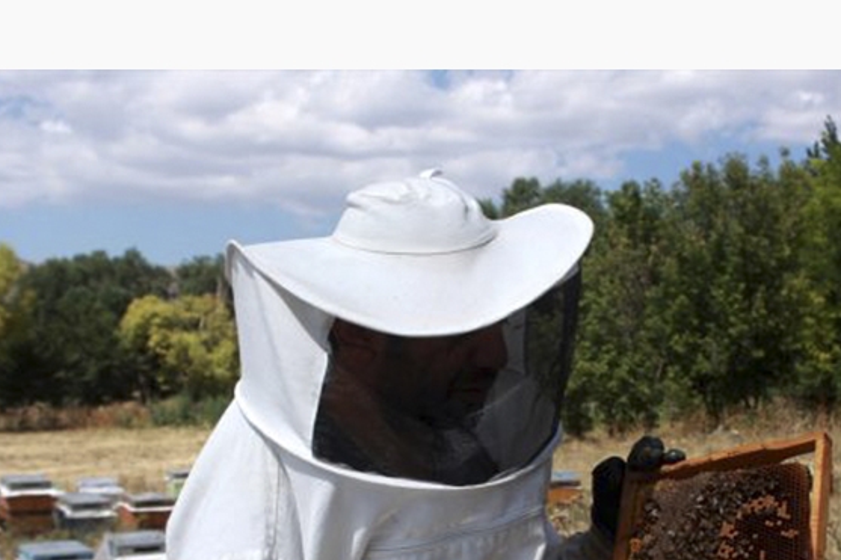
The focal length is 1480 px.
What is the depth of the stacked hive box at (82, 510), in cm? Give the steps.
Opposite edges: (54, 512), (116, 512)
True size ≈ 39.4 cm
Apparent size = 116 − 54 = 62 px
Distance = focal length × true size / apparent size = 1480 × 39.4 / 62 = 940.5 cm
